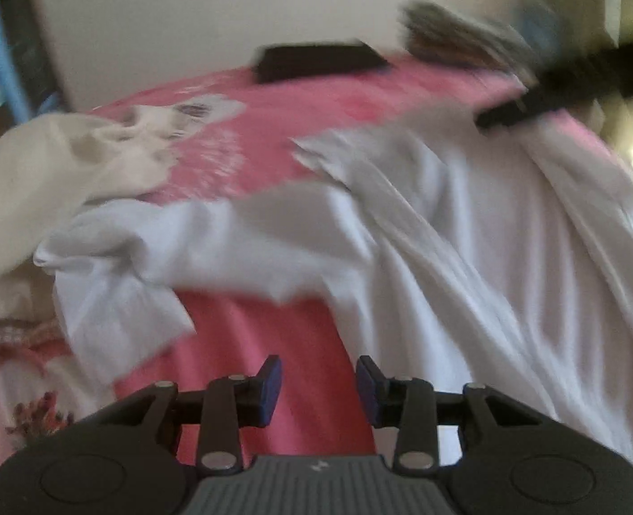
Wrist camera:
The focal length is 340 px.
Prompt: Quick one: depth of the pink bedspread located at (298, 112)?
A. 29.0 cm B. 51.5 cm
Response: B

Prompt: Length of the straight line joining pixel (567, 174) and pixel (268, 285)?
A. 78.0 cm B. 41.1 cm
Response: B

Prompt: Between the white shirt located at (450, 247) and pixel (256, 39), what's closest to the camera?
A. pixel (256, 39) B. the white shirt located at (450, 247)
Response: B

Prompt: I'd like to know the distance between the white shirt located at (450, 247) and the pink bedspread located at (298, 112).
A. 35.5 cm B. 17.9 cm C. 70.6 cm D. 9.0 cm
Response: A

